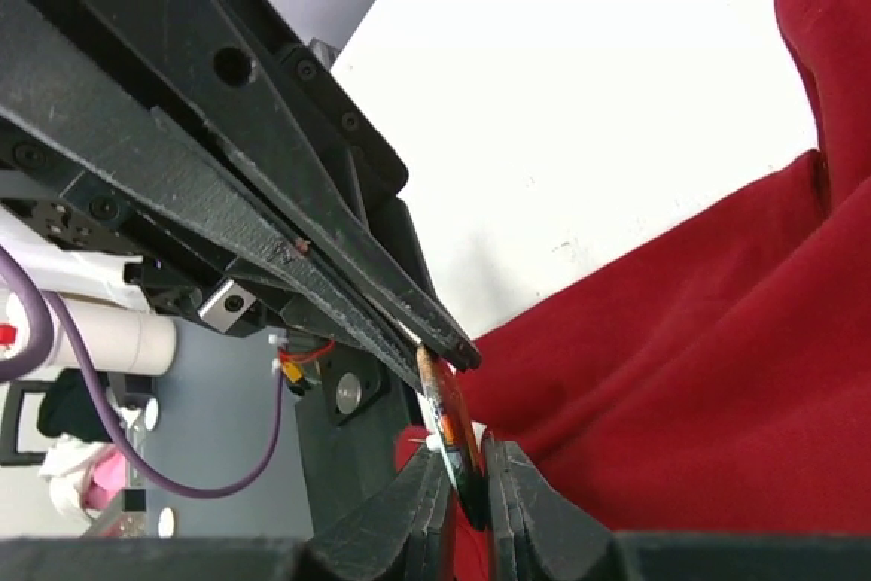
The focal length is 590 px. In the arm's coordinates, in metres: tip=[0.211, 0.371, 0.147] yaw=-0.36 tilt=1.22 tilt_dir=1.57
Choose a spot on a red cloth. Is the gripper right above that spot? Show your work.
Red cloth: pixel (746, 376)
Where the gripper would land: (685, 448)
Offset right in the image ≈ 0.028 m
Offset up in the image ≈ 0.028 m
Image right, in the arm's axes = (cos(yaw), sin(yaw)) = (cos(-0.36), sin(-0.36)) = (0.936, -0.352)
Image up, in the arm's axes = (-sin(yaw), cos(yaw)) = (0.352, 0.936)
Move = offset right · image right + offset up · image up = 0.028 · (0.936, -0.352) + 0.028 · (0.352, 0.936) = (0.036, 0.016) m
Target = tip + move = (0.211, 0.371) + (0.036, 0.016) = (0.247, 0.387) m
Length of the move = √(0.036² + 0.016²) = 0.039 m
Lined up (within 0.02 m)? 0.039 ≥ 0.02, so no
